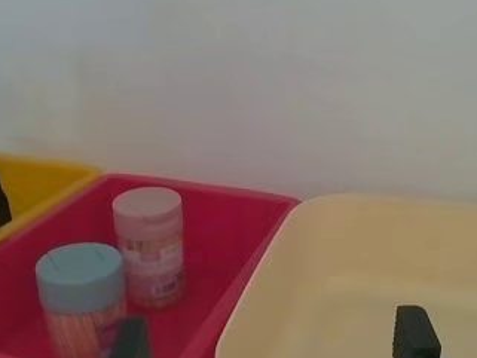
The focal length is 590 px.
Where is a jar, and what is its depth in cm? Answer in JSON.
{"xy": [149, 213], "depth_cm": 39.8}
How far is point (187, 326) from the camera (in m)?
0.415
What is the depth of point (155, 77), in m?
0.520
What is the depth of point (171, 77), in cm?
51.5
